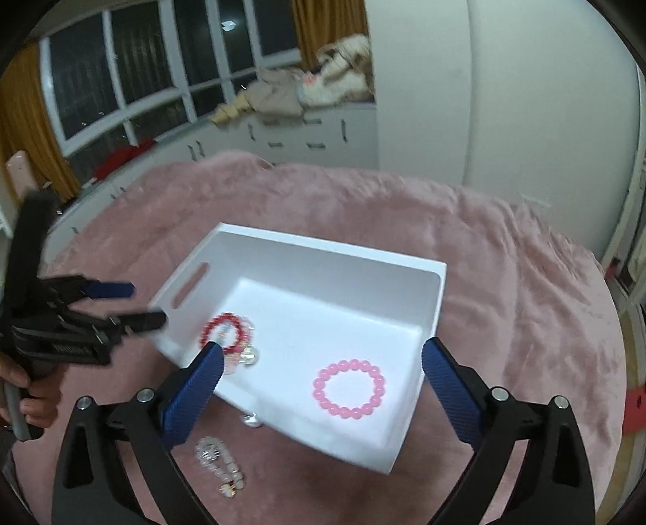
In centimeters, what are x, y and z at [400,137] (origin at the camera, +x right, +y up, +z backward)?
(31.4, 51.0, -90.0)

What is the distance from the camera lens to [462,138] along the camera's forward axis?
0.76 metres

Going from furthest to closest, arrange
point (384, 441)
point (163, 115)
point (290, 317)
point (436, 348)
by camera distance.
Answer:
point (163, 115) → point (290, 317) → point (384, 441) → point (436, 348)

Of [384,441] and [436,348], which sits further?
[384,441]

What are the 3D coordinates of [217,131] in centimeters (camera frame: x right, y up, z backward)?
(-86.0, 108.4, -172.9)

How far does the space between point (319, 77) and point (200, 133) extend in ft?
3.41

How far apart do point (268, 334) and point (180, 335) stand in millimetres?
120

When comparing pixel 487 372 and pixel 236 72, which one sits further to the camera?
pixel 236 72

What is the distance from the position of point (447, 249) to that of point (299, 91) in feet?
4.62

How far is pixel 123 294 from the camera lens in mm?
198

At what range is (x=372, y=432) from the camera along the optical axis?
20.2cm

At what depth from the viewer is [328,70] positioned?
3.481 feet

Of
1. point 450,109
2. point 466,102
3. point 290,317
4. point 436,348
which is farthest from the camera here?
point 450,109

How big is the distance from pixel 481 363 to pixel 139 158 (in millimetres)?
2024

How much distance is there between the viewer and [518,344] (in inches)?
8.52

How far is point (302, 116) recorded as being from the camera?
1396 mm

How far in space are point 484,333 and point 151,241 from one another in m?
0.63

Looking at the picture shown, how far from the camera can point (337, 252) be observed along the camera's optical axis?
248 millimetres

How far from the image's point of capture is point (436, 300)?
201 mm

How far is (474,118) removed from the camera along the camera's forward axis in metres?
0.71

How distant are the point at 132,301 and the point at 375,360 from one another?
404mm

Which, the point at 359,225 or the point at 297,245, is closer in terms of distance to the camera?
the point at 297,245

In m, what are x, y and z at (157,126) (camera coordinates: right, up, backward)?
(-1.573, 1.312, -1.742)
